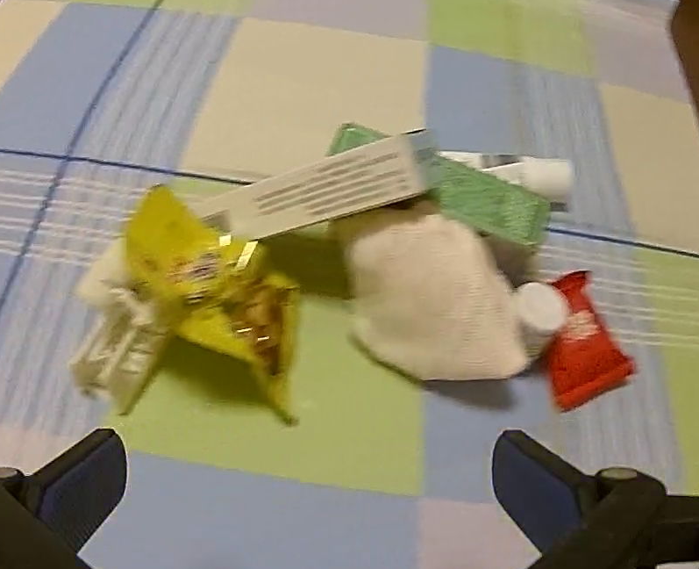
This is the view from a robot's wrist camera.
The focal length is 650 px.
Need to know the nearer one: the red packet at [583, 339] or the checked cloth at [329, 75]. red packet
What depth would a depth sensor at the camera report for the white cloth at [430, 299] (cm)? 28.5
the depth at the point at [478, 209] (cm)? 31.7
